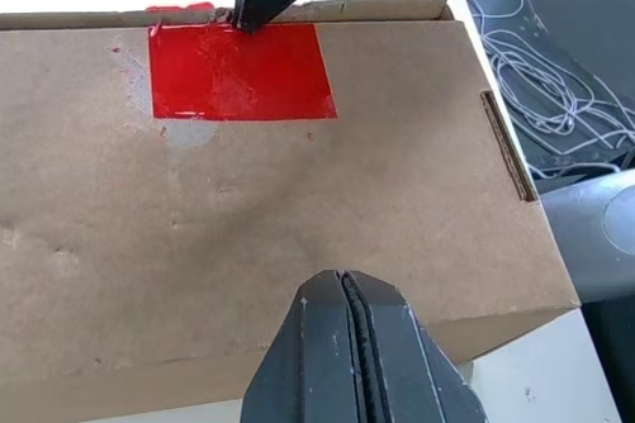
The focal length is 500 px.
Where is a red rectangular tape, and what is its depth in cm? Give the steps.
Location: (213, 71)
Edge pixels: (151, 71), (325, 71)
Apparent span = 325 - 151 = 174 px
Physical span ~ 4.0 cm
Depth = focal length * physical span / apparent span = 500 * 4.0 / 174 = 11.5 cm
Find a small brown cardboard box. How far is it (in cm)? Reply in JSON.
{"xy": [107, 257], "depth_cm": 9.2}
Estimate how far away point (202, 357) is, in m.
0.080
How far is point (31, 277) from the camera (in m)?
0.089
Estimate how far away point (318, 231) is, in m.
0.096
